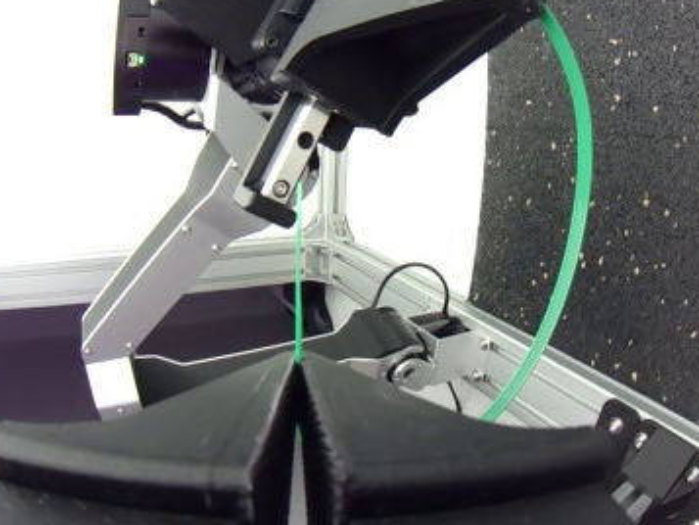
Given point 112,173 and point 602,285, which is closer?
point 602,285

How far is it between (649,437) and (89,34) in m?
0.860

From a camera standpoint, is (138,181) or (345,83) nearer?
(345,83)

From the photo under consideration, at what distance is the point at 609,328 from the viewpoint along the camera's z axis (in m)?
0.350

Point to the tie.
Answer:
(580, 189)

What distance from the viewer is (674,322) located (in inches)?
11.41

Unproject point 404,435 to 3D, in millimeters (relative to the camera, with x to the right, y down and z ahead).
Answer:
(7, 21, 52)

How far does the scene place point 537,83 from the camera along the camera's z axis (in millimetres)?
388

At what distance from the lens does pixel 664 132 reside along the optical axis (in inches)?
11.01

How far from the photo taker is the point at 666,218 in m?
0.291

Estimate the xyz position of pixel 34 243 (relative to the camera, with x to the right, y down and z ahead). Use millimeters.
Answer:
(-512, -26, 595)

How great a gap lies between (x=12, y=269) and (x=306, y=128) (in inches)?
25.98

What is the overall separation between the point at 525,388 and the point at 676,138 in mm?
279

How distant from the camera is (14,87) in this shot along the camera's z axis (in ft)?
1.669

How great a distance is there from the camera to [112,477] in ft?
0.116

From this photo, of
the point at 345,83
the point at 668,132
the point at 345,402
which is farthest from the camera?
the point at 668,132

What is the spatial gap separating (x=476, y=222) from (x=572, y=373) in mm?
210

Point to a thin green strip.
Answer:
(298,277)

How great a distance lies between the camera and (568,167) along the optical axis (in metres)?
0.375
